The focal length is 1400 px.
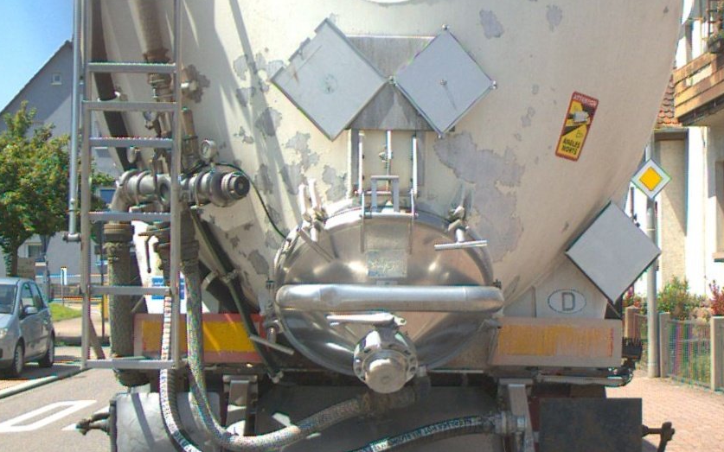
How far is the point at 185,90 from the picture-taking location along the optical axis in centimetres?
524

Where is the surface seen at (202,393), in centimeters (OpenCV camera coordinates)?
(-62, 62, 540)

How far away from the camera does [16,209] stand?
3316 cm

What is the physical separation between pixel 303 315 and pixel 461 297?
102cm

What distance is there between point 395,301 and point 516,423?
0.79 meters

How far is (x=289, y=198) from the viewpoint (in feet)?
17.4

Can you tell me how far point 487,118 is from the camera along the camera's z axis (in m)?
5.21

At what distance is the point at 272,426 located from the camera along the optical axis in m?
5.64

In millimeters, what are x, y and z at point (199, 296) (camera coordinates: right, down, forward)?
(-640, 265, 5496)

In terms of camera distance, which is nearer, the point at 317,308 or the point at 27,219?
the point at 317,308

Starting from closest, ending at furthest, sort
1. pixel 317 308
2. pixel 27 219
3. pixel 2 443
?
pixel 317 308 < pixel 2 443 < pixel 27 219

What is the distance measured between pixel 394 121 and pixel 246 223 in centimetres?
71

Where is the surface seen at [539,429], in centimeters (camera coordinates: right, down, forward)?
(71, 77, 552)

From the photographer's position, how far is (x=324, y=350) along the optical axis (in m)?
5.62

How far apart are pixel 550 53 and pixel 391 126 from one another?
71cm

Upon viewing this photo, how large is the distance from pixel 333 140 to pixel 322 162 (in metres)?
0.10

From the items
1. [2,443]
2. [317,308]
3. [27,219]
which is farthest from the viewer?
[27,219]

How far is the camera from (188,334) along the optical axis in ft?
18.1

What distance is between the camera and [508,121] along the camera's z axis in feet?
17.4

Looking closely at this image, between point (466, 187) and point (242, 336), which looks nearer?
point (466, 187)

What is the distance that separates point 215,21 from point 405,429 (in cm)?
173

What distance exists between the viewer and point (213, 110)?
17.8 ft
